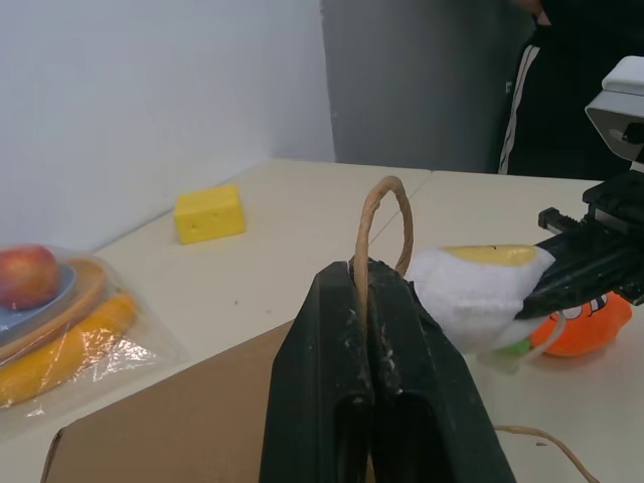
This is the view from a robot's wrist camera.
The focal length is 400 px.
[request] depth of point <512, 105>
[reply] 36.5 in
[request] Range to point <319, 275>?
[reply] 3.1 in
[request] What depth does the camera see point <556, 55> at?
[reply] 34.1 in
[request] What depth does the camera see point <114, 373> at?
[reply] 14.6 in
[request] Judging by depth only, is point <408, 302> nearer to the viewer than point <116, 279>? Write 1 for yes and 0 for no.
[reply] 1
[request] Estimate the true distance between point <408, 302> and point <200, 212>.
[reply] 21.6 in
